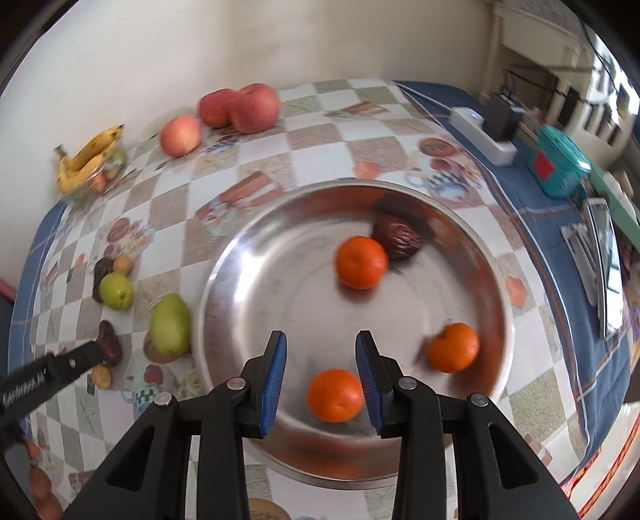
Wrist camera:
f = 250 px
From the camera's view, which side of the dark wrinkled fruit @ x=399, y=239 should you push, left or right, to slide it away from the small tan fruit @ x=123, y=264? left
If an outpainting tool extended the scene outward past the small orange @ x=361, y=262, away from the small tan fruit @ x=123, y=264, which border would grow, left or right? right
